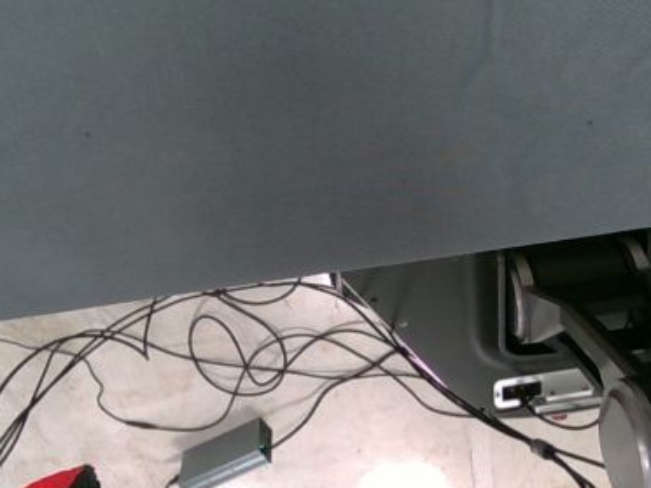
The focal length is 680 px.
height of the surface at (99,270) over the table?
0.0 centimetres
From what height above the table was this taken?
20.8 centimetres
